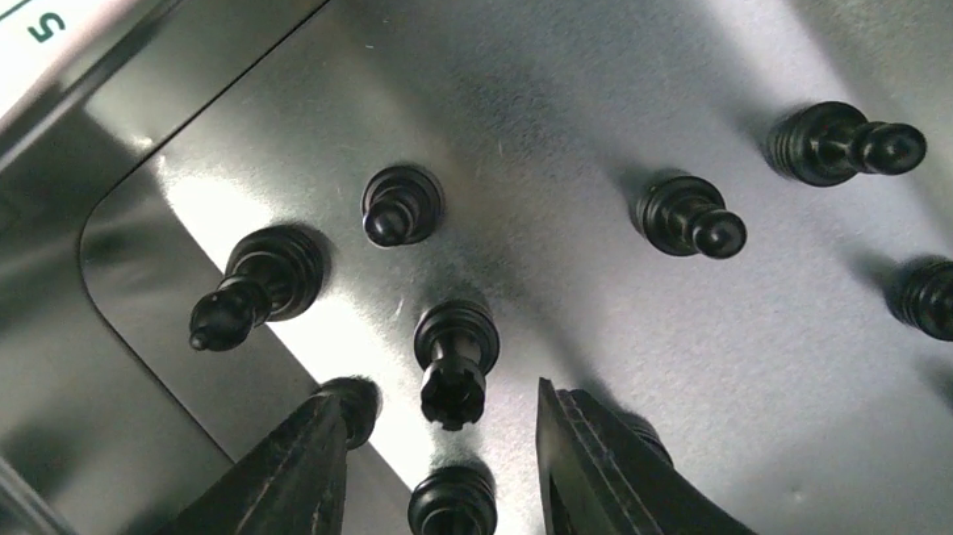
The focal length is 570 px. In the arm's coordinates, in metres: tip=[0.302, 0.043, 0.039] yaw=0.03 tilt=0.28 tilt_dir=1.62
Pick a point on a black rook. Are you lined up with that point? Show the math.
Black rook: at (455, 360)
Where the gripper would land: (453, 421)
Gap right in the picture ≈ 0.000 m
Gap up in the picture ≈ 0.007 m
Picture right, in the arm's axes = (cos(yaw), sin(yaw)) = (cos(0.03), sin(0.03)) = (1.000, 0.030)
Picture up, in the arm's axes = (-sin(yaw), cos(yaw)) = (-0.030, 1.000)
Move = gap right × picture right + gap up × picture up = 0.000 × (1.000, 0.030) + 0.007 × (-0.030, 1.000) = (0.000, 0.007) m
Goal = tip + move = (0.302, 0.043) + (0.000, 0.007) = (0.302, 0.050) m
Length of the move = √(0.000² + 0.007²) = 0.007 m
Lined up (within 0.02 m)? 0.007 < 0.02, so yes
